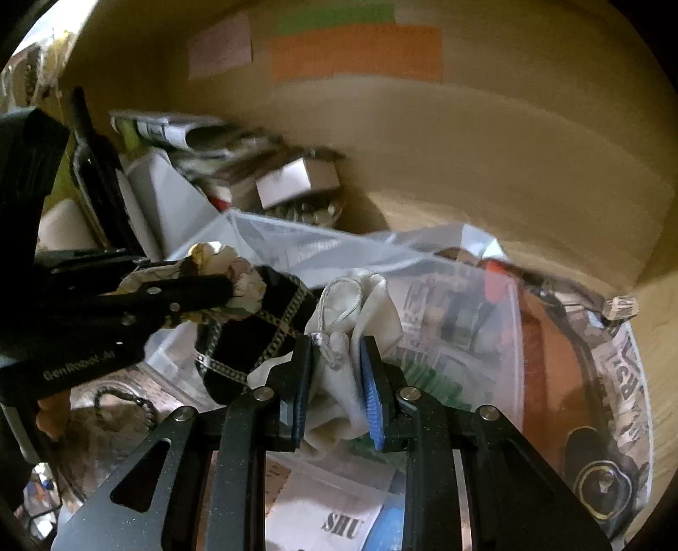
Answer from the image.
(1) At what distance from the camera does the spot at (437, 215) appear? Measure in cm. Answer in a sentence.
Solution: The estimated depth of the spot at (437, 215) from the camera is 27.9 centimeters.
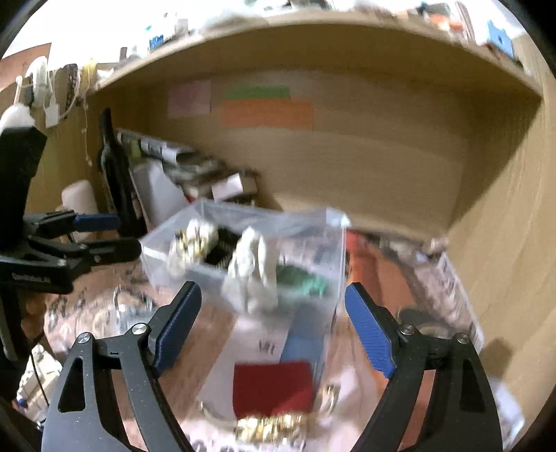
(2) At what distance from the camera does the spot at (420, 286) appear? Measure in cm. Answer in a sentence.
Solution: The estimated depth of the spot at (420, 286) from the camera is 28.8 centimeters.
